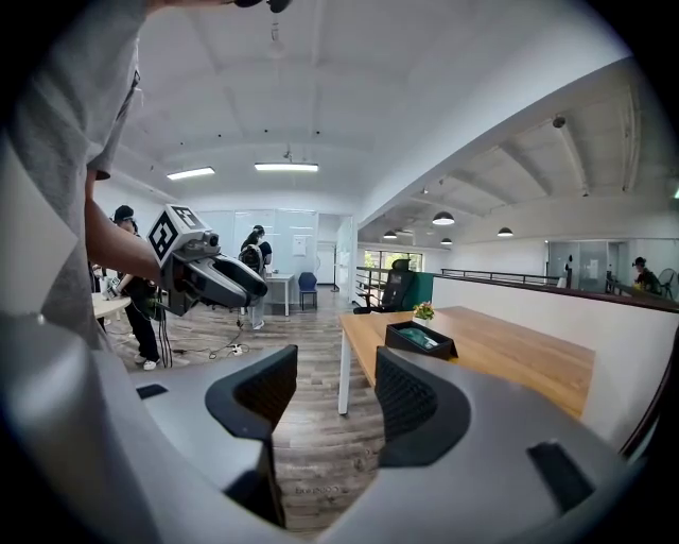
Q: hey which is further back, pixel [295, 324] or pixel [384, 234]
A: Probably pixel [384, 234].
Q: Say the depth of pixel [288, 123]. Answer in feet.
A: It's about 7.7 ft away.
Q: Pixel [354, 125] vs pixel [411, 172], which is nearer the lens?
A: Pixel [411, 172] is the nearer one.
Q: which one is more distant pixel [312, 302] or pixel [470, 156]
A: I think pixel [312, 302].
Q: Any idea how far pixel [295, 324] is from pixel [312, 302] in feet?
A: That's roughly 4.5 ft.
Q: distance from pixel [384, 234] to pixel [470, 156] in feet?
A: Approximately 15.3 ft.
